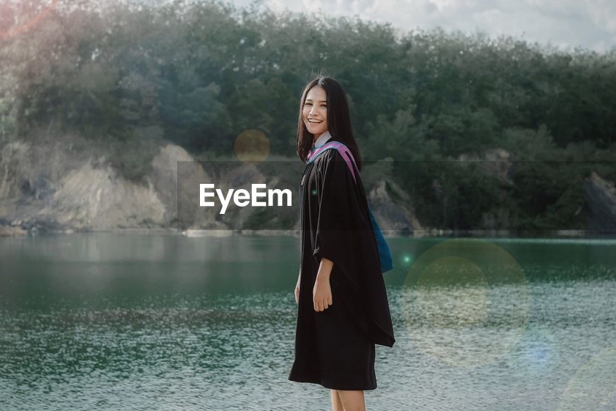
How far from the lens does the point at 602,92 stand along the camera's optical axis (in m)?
54.8

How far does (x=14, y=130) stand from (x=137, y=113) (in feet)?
18.4

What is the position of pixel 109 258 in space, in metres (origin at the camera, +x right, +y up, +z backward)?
(-4.86, -1.29, -22.01)

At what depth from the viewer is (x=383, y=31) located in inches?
2192

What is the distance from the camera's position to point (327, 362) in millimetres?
3892

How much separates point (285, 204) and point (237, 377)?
109ft

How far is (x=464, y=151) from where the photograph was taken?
48.5 m

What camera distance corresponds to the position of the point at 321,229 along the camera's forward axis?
3874 mm

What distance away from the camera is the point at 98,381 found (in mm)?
8012

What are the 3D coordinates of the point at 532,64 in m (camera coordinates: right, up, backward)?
(14.32, 9.03, -56.90)

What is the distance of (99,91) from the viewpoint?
41.5 meters

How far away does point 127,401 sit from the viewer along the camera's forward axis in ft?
23.6

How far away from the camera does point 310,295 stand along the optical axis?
13.2 feet

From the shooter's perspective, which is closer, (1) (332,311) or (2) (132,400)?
(1) (332,311)

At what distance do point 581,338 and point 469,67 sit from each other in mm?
46315

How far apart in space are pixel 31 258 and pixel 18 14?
90.5ft

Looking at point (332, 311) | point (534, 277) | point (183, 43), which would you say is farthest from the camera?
point (183, 43)

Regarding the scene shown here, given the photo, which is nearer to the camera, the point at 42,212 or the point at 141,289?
the point at 141,289

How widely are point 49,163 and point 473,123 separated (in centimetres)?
2289

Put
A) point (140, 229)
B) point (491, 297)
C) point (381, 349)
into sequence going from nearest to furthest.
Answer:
point (381, 349) → point (491, 297) → point (140, 229)

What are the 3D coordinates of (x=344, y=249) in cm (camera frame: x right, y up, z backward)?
(16, -19, -387)

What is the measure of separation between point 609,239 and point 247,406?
30.7m

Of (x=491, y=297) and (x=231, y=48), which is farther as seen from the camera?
(x=231, y=48)
